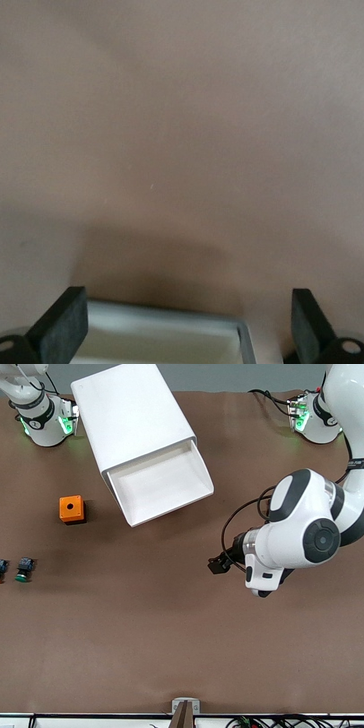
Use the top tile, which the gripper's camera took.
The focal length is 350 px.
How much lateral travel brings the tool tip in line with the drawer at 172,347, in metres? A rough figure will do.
Should be 0.05 metres to the left.
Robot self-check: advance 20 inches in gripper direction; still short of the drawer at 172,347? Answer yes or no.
no
